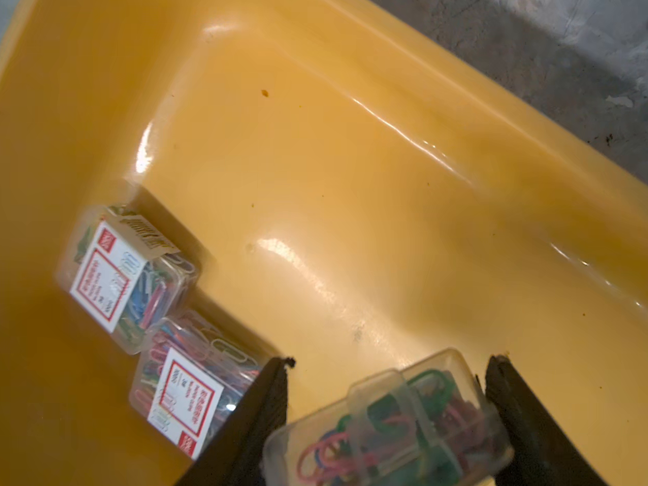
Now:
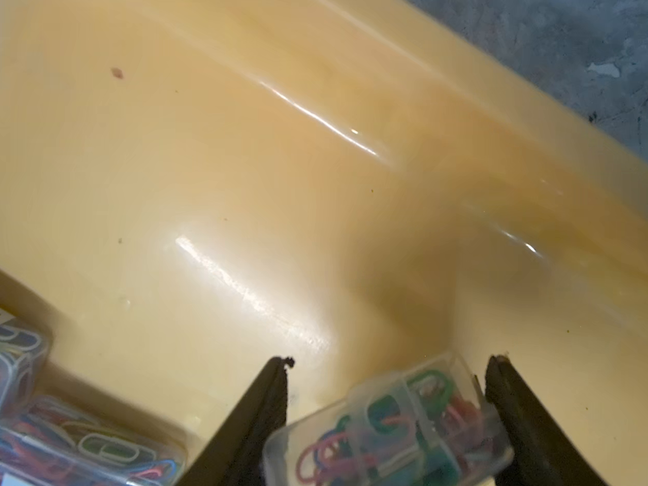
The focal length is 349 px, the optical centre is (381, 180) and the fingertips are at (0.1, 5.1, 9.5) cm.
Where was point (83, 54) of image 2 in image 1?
[246, 80]
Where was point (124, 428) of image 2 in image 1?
[237, 341]
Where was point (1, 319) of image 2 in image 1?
[174, 250]
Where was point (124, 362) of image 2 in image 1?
[242, 293]
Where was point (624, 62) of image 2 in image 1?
[636, 96]
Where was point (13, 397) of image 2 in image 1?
[175, 302]
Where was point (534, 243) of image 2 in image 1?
[559, 241]
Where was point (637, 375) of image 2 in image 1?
out of view
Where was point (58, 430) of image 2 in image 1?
[198, 332]
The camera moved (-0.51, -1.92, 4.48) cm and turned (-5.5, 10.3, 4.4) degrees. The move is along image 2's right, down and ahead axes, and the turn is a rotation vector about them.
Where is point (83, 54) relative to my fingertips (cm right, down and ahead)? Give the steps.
In image 1: (246, 80)
Lens distortion: small
Corrected for the turn = (246, 80) rotated by (5.5, -10.3, -4.4) degrees = (151, 46)
Parallax in x = 151 − 83 = 68 px
Pixels from centre = 151 − 381 = -230 px
Depth = (focal length × move right − pixels from centre × move ahead) ÷ parallax = (349 × (-0.51) − (-230) × 4.48) ÷ 68 = (-177.99 − (-1030.4)) ÷ 68 = 852.41 ÷ 68 = 12.5 cm
Right of the camera ≈ -10.7 cm
Down from the camera ≈ -4.2 cm
Offset = (right, down, depth) − fingertips = (-10.7, -4.2, 12.5) − (0.1, 5.1, 9.5) = (-10.8, -9.3, 3.0) cm
Between the fingers? no
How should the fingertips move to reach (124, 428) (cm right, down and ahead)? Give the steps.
In image 1: (237, 341)
Lens distortion: small
Corrected for the turn = (237, 341) rotated by (5.5, -10.3, -4.4) degrees = (178, 328)
Parallax in y = 328 − 428 = -100 px
Pixels from centre = 328 − 180 = 148 px
Depth = (focal length × move down − pixels from centre × move ahead) ÷ parallax = (349 × (-1.92) − 148 × 4.48) ÷ (-100) = (-670.08 − 663.04) ÷ (-100) = -1333.12 ÷ (-100) = 13.3 cm
Right of the camera ≈ -9.9 cm
Down from the camera ≈ 8.8 cm
Offset = (right, down, depth) − fingertips = (-9.9, 8.8, 13.3) − (0.1, 5.1, 9.5) = (-10.0, 3.7, 3.8) cm
Between the fingers? no
